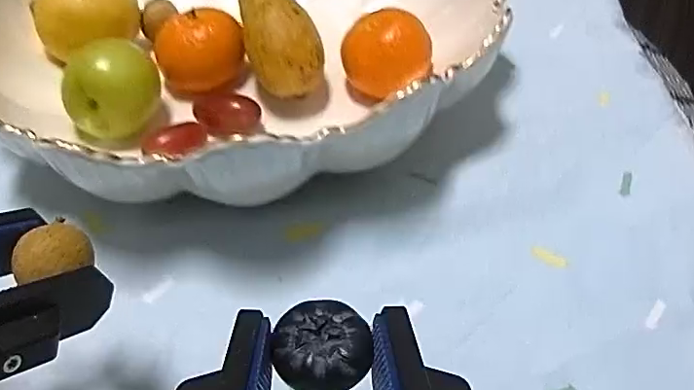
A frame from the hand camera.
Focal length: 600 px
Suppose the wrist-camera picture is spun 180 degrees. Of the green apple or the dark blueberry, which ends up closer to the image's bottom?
the green apple
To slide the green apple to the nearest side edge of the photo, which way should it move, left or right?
left
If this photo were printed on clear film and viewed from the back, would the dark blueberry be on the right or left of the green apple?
left
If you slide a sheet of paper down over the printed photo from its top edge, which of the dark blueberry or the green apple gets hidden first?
the green apple
